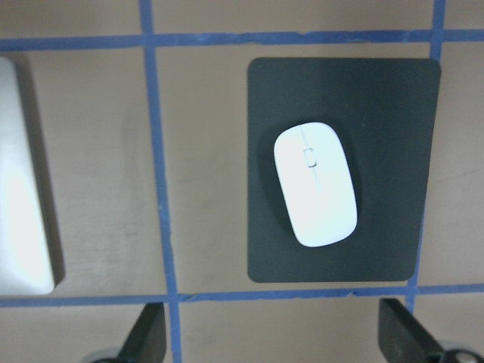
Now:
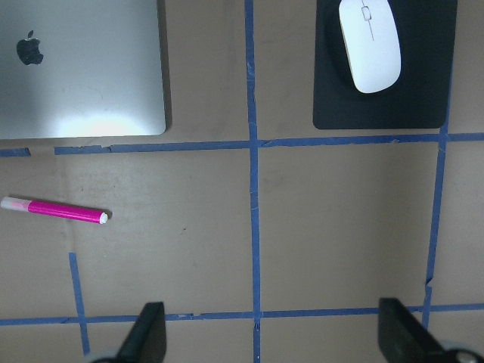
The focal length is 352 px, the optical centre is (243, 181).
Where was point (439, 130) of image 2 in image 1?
[406, 283]
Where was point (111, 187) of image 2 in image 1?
out of view
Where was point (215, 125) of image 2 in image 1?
[122, 277]
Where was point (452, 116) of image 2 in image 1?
[424, 267]
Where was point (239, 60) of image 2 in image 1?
[148, 203]
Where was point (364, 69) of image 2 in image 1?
[309, 224]
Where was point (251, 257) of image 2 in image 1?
out of view
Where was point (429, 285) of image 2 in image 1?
out of view
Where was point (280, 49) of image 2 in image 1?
[202, 189]
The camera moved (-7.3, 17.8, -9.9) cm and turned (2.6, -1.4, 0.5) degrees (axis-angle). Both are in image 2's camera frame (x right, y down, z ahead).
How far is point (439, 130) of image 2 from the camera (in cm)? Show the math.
In image 1: (406, 283)
Lens distortion: small
Corrected for the turn = (406, 283) rotated by (-2.6, 1.4, -0.5) degrees = (420, 300)
Disparity in y = 300 - 130 = 170 px
Pixels from centre = 300 - 181 = 119 px
Depth = (focal length × move down - pixels from centre × move ahead) / disparity = (352 × 17.8 - 119 × (-9.9)) / 170 = (6265.6 - (-1178.1)) / 170 = 7443.7 / 170 = 43.8 cm
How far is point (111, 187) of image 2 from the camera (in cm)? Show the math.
In image 1: out of view, so can't triangulate
Depth ≈ 45.2 cm
